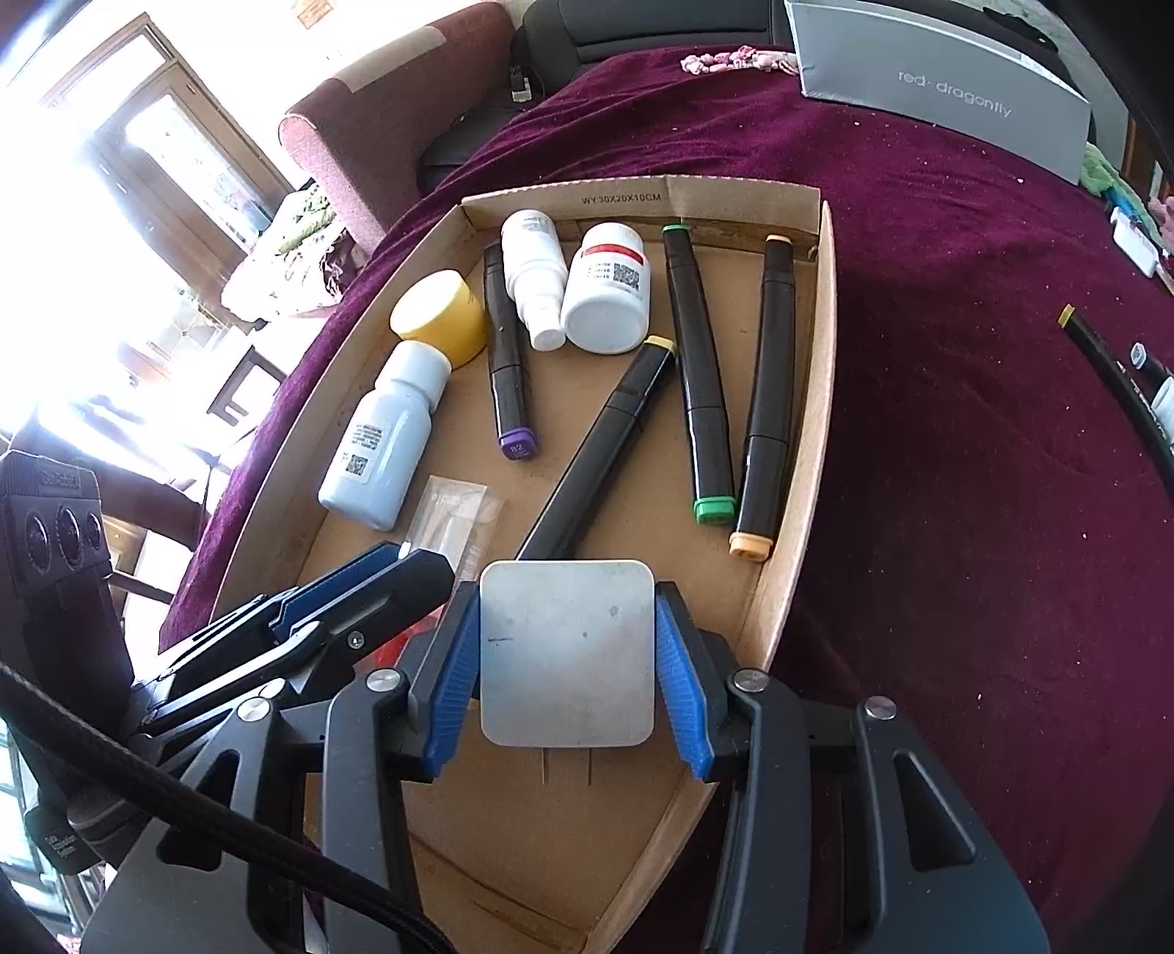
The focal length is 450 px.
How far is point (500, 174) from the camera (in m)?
0.270
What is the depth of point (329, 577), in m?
0.141
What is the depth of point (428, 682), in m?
0.075
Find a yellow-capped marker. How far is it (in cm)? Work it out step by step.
Location: (596, 456)
Endpoints: (581, 443), (619, 465)
Apparent span = √((619 − 581)² + (465 − 443)²) = 44 px
True span ≈ 1.4 cm
Distance = focal length × true span ÷ apparent span = 450 × 1.4 ÷ 44 = 14.3 cm
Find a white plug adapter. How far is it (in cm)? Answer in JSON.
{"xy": [566, 654], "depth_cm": 10.3}
